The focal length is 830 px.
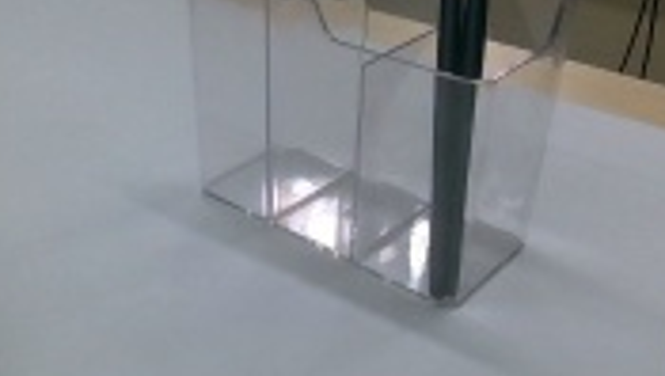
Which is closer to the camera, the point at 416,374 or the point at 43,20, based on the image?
the point at 416,374

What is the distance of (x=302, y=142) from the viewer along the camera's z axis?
302 mm

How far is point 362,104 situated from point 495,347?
0.09 meters

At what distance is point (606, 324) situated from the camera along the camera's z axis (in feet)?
0.95

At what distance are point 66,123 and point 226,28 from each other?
142 mm

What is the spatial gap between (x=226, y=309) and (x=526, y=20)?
0.463ft

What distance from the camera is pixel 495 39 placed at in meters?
0.30

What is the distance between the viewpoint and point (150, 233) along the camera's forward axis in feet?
1.07

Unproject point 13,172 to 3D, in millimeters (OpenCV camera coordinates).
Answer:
(-145, -7, 363)

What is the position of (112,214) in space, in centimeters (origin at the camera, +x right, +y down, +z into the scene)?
(-9.2, 1.1, 33.8)

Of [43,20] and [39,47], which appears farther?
[43,20]

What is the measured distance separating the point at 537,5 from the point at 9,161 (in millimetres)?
238

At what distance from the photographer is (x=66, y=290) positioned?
0.29 m

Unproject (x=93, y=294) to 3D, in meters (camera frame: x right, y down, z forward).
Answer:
(-0.087, 0.039, 0.290)

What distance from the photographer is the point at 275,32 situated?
0.950 ft

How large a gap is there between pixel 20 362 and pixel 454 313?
0.486ft

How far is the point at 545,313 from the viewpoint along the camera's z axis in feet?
0.96

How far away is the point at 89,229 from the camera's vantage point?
328 millimetres

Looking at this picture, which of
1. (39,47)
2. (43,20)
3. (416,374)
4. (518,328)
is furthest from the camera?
(43,20)

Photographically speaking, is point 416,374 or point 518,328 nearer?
point 416,374

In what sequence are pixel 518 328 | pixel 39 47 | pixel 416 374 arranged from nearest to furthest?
pixel 416 374, pixel 518 328, pixel 39 47

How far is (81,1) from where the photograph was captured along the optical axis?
568 millimetres

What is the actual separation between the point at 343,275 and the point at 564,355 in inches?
3.21
